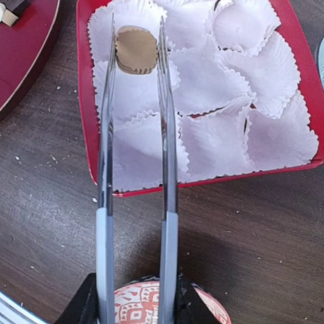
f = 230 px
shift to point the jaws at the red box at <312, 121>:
14.6 centimeters right, 5.7 centimeters up
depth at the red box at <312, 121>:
14.7 centimeters
